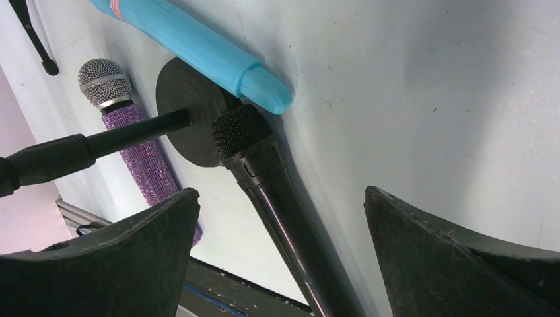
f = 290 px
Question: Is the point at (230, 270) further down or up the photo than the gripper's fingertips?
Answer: Down

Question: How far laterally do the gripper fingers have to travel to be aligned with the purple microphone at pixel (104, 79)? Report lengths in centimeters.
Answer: Left 19.0 cm

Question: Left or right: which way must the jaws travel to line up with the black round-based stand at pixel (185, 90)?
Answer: Left

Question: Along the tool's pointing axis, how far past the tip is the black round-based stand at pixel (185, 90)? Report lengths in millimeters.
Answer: About 127 mm

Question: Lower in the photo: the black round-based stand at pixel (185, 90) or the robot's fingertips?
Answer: The robot's fingertips

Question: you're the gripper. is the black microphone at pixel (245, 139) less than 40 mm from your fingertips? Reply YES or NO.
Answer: NO

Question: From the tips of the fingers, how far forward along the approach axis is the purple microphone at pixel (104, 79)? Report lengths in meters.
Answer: About 0.174 m

